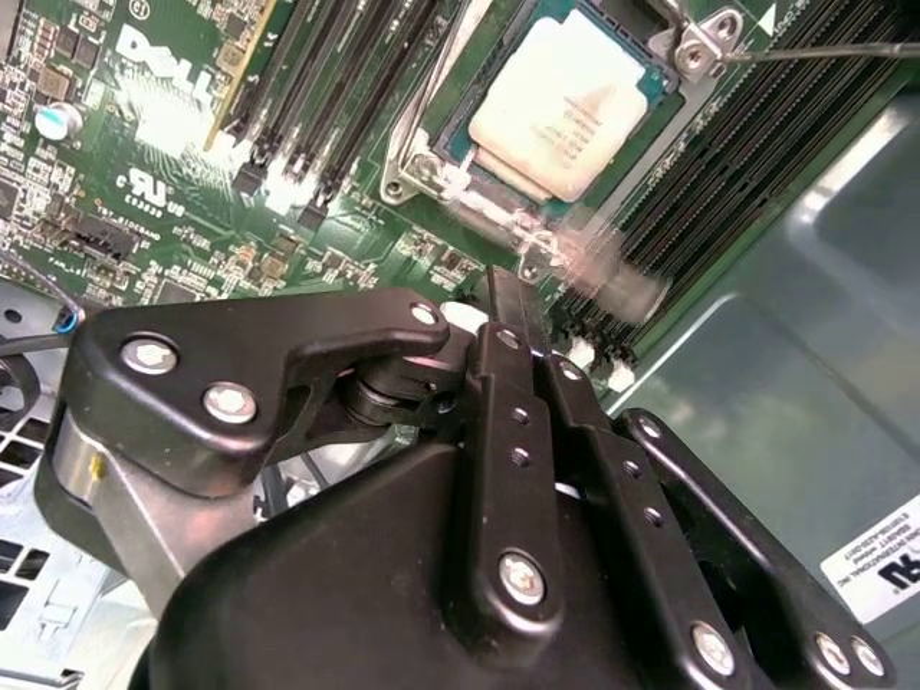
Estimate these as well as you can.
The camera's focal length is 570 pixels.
From where this photo was taken, how far away is the motherboard socket in cm? Tell me briefly.
The depth at the motherboard socket is 17.7 cm.
Planning a pinch grasp on the cpu: how wide is it in cm? Answer in a sentence.
The span of the cpu from edge to edge is 4.3 cm.
